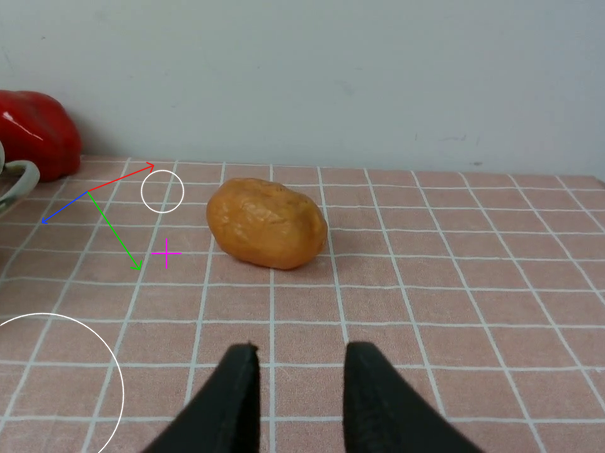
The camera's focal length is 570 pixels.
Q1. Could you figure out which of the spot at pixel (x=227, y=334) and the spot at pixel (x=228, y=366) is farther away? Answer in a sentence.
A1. The spot at pixel (x=227, y=334) is further.

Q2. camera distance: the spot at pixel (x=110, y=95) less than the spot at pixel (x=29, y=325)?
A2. no

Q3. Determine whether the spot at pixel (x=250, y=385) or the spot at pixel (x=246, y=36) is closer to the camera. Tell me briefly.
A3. The spot at pixel (x=250, y=385), I think.

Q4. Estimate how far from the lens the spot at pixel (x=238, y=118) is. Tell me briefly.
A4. Looks like 50.4 centimetres.

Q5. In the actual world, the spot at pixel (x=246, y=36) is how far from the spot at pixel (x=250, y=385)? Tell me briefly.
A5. Around 40.6 centimetres, point to point.

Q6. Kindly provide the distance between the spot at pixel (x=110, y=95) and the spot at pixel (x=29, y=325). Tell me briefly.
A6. About 23.0 centimetres, straight-line.

